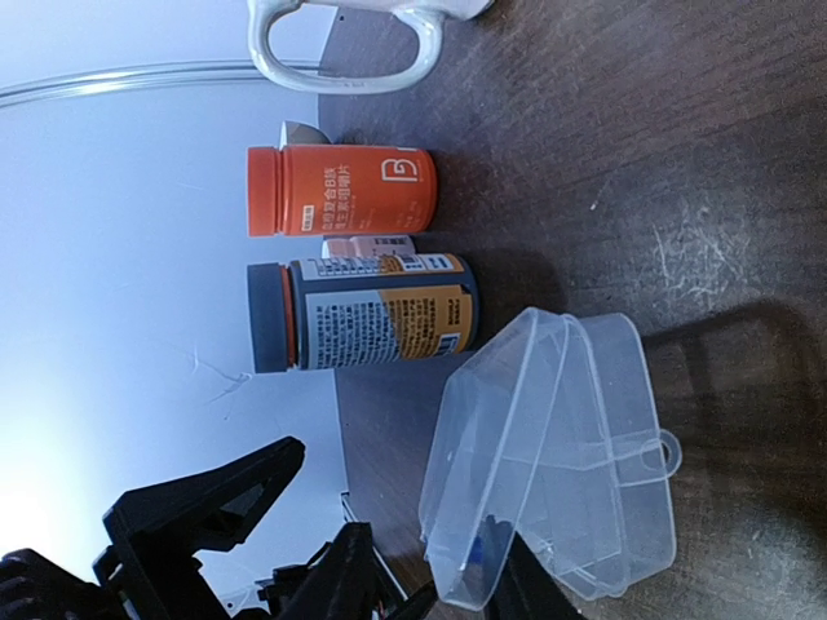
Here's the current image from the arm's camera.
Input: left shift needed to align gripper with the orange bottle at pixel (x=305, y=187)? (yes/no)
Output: yes
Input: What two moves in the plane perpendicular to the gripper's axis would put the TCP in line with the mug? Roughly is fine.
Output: Shift it 0 centimeters right and 14 centimeters up.
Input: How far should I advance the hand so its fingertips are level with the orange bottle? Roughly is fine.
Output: Estimated 16 centimeters.
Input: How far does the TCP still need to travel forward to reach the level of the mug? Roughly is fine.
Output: It's 14 centimeters.
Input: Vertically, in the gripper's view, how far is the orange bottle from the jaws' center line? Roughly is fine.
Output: Moving 6 centimeters up aligns it.
